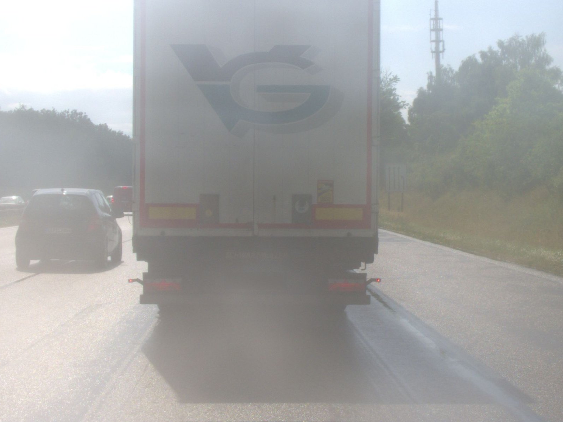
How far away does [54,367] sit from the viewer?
10428 mm

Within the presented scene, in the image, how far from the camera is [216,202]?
12404mm

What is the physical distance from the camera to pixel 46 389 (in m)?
9.15

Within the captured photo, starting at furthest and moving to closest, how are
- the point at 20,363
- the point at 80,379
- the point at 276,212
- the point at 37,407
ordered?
the point at 276,212
the point at 20,363
the point at 80,379
the point at 37,407

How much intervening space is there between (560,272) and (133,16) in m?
14.0

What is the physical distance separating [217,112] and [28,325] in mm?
3186

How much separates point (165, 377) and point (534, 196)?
51618 millimetres

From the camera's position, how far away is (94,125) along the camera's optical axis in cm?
1197

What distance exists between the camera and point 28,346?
1156 centimetres

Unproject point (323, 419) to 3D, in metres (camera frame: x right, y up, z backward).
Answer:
(0.29, -1.41, -8.19)

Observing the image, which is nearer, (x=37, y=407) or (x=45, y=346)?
(x=37, y=407)

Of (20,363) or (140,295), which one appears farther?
(140,295)

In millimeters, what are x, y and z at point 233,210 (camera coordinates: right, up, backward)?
(-491, 4, -12445)

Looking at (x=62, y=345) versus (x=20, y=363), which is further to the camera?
(x=62, y=345)

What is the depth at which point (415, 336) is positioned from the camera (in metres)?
12.9

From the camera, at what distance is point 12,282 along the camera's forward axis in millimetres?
19609

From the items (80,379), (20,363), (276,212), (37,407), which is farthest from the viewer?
(276,212)

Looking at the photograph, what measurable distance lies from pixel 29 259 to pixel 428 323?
10.9 metres

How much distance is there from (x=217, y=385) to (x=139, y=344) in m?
2.78

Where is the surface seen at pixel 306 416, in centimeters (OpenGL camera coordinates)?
(17, -140, -826)

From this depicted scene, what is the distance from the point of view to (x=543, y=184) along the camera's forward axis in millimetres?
61249

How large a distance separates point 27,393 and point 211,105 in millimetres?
4155

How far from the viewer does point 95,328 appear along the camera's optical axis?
13.0 metres
